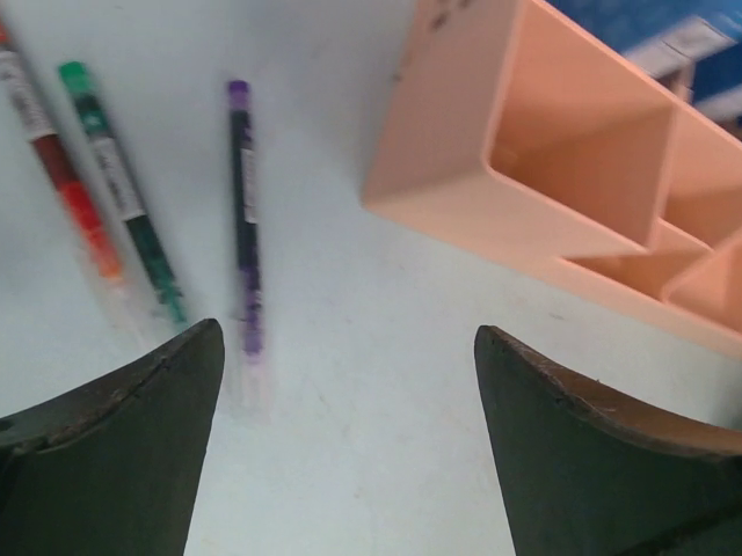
[request] Camera's-eye view: which sideways move, right or left, would carry the gripper clear of the green pen at pixel (73, 72)?
[reply] Right.
[request] With col = 1 - int(2 * x / width), which index would the orange organizer at pixel (552, 165) get, column 0 or column 1?
[reply] Column 0.
[request] Suppose the image is cut down the middle and the two halves trade places. Would the green pen at pixel (73, 72) then sit in the left-hand half?
[reply] No.
